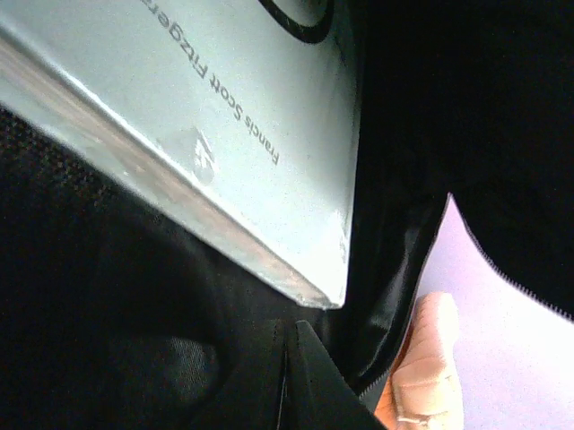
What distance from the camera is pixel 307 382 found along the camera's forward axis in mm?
64

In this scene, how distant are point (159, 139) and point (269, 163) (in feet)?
0.118

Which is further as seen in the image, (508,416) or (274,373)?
(508,416)

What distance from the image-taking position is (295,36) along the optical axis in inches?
4.43

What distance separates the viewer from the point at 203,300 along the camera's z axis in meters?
0.101

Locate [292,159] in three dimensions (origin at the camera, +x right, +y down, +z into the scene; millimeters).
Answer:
(3, -18, 108)

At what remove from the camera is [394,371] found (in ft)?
1.046

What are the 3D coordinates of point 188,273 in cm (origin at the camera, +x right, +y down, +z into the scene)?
(-2.6, 1.6, 9.7)

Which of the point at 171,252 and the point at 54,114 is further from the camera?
the point at 171,252

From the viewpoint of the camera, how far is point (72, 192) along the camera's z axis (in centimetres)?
7.3

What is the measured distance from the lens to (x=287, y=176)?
0.344ft

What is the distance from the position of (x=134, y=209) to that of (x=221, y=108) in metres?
0.032

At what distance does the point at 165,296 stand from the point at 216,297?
19mm

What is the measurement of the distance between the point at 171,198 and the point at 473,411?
533mm

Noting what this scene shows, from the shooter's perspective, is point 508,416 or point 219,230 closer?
point 219,230

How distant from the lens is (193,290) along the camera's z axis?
0.322ft

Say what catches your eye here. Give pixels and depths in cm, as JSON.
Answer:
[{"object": "pale grey-green book", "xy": [224, 134], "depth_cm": 8.3}]

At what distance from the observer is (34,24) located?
0.051m
